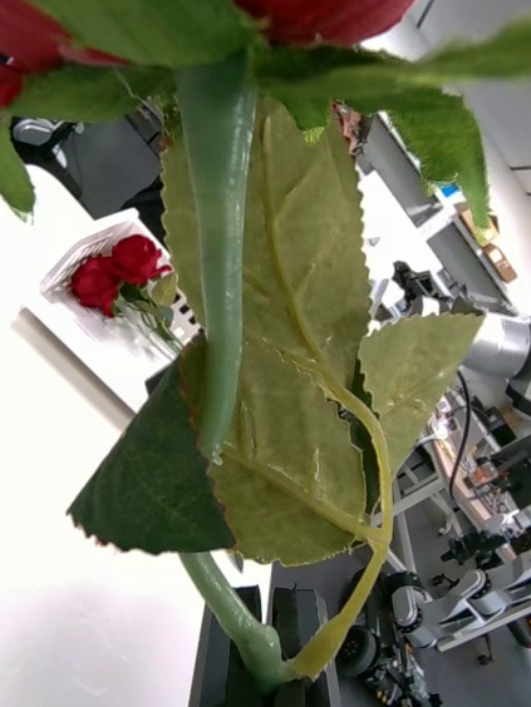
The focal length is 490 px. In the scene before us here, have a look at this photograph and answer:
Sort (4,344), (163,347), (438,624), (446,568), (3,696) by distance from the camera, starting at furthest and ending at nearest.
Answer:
(446,568) > (438,624) > (163,347) > (4,344) > (3,696)

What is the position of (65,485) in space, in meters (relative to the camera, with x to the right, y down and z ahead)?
(-0.210, 0.140, 0.515)

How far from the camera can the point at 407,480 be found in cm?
433.9

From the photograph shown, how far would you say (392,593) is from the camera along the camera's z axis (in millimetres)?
2388

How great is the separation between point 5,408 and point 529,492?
3.039m

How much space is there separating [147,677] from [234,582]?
0.201 metres

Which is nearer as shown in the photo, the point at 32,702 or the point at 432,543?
the point at 32,702

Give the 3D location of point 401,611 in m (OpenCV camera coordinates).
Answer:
(0.635, 1.212, 2.279)

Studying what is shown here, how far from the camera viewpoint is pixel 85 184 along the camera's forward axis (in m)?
2.945

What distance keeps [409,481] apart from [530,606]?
5.243 ft

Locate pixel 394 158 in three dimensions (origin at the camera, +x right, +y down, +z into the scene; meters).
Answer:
(1.326, -2.007, 5.043)

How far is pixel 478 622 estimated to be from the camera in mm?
2120

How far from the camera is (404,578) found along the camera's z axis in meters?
2.413

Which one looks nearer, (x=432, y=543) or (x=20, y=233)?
(x=20, y=233)

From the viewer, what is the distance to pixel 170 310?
0.822m

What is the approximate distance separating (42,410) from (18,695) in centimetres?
27.8

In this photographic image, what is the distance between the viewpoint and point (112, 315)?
2.486ft

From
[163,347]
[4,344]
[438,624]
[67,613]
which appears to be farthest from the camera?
[438,624]

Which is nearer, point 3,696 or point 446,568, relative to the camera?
point 3,696

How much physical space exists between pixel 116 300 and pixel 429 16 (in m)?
5.360

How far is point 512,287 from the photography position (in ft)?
17.675

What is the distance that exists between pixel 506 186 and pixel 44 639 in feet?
19.567

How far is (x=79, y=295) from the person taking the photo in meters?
0.706
